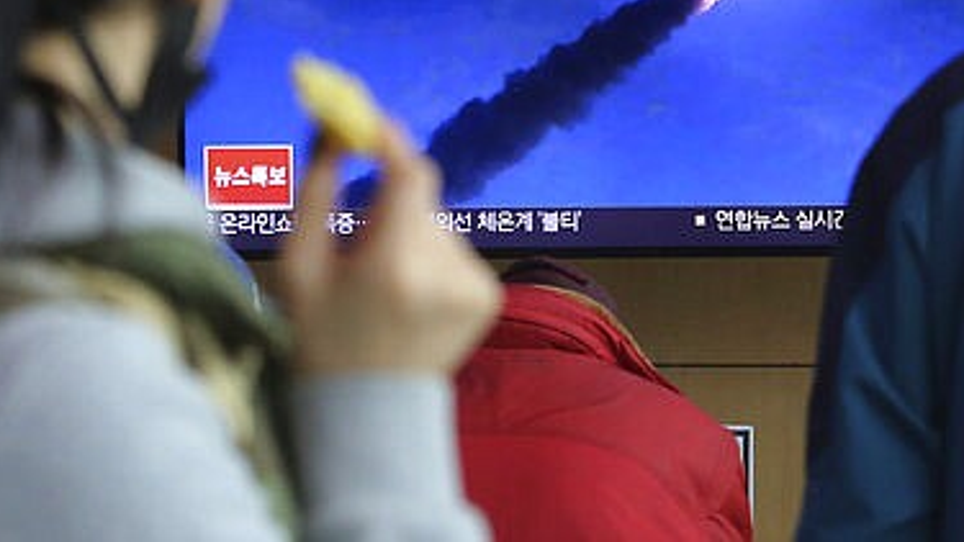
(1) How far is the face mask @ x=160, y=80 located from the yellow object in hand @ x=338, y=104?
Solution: 0.12 m
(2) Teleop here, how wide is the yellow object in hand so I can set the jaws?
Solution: 0.04 m
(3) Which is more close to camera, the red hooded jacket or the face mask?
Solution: the face mask
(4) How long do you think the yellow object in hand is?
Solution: 0.07 m
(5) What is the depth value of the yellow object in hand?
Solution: 2.18 m
